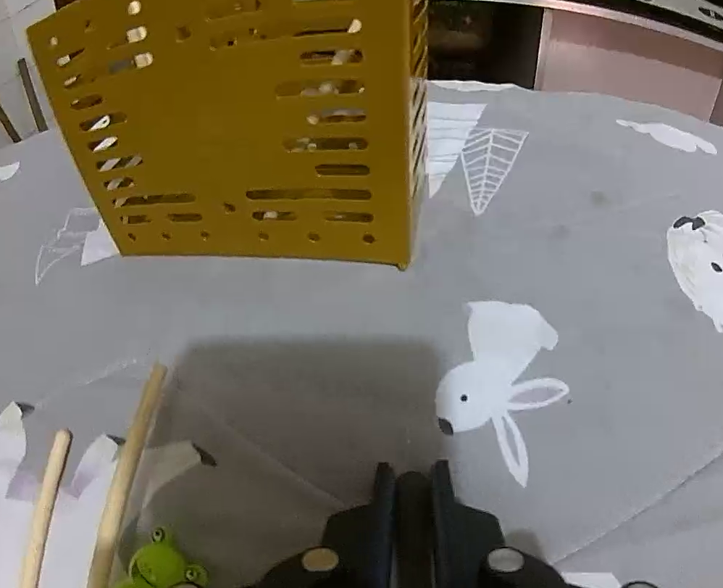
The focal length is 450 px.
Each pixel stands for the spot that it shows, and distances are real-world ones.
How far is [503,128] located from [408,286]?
0.453ft

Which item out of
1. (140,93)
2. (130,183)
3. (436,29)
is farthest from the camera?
(436,29)

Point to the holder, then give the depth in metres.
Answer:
(256,122), 0.145 metres

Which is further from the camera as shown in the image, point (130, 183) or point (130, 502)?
point (130, 183)

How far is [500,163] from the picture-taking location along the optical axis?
0.221 metres

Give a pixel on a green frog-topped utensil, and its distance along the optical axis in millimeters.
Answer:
(148, 571), 93 millimeters

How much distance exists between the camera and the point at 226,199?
0.565ft

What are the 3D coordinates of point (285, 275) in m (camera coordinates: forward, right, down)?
(0.181, -0.031, -0.008)

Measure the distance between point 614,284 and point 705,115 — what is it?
1195 mm

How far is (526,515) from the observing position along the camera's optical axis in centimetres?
10.7

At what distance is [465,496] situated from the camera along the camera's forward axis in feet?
0.373

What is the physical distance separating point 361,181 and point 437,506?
0.361 feet

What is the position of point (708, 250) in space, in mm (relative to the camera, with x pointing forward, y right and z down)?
(171, 168, -28)

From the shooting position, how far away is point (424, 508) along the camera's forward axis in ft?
0.369

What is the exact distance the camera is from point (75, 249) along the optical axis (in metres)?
0.216

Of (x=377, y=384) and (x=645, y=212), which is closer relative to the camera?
(x=377, y=384)

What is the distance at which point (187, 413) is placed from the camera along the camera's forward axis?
14.1cm

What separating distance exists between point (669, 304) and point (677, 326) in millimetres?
12

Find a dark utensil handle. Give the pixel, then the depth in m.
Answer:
[412,535], 0.107 m

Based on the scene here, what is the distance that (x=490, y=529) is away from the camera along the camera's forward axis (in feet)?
0.276
